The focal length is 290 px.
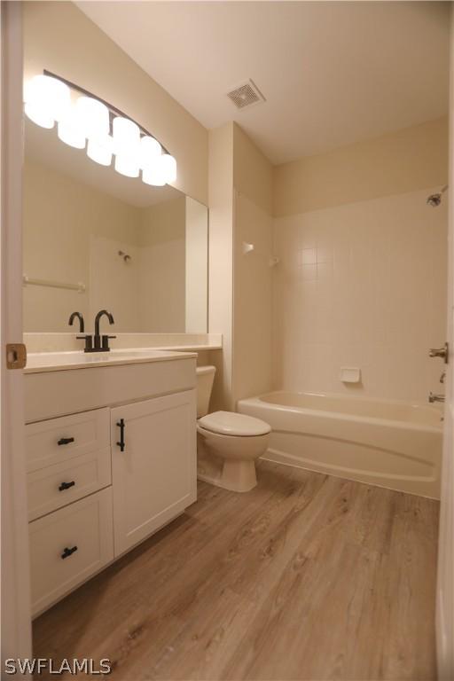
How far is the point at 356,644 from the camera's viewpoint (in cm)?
87

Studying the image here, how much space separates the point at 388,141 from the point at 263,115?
1.04 m

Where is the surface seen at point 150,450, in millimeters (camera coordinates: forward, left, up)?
(1203, 319, -459)

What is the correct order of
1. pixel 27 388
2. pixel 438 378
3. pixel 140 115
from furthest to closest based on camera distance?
pixel 438 378 > pixel 140 115 > pixel 27 388

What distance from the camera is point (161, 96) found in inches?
74.9

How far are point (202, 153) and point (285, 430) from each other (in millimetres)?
2201

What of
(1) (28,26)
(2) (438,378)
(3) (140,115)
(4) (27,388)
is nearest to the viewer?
(4) (27,388)

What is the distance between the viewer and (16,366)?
610 mm

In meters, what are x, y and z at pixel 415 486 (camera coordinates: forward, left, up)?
(1.71, -1.11, -0.86)

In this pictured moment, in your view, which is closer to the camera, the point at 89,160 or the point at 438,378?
the point at 89,160

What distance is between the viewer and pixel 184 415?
1388 mm

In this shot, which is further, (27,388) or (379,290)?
(379,290)

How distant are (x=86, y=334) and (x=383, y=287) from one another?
2.21 meters

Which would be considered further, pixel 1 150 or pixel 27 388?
pixel 27 388

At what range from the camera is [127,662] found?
82cm

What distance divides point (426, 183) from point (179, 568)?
114 inches

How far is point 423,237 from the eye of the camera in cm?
221

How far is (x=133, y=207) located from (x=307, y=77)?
134cm

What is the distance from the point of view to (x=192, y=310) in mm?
2248

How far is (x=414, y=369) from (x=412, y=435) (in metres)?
0.71

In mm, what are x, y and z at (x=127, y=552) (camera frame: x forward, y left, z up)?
(1219, 420, -895)

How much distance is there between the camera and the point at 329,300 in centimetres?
257

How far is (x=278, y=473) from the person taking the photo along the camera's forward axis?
1.98 metres
